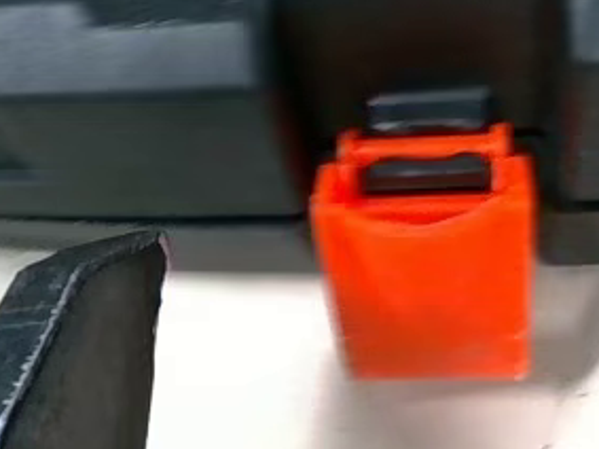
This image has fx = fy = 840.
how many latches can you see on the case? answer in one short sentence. there is one latch.
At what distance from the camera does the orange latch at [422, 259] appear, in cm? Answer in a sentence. Its depth is about 10.9 centimeters.
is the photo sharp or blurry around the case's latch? a bit blurry
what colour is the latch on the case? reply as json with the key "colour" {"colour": "orange"}
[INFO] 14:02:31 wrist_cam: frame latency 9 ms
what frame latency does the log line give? 9 ms
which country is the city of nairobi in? kenya
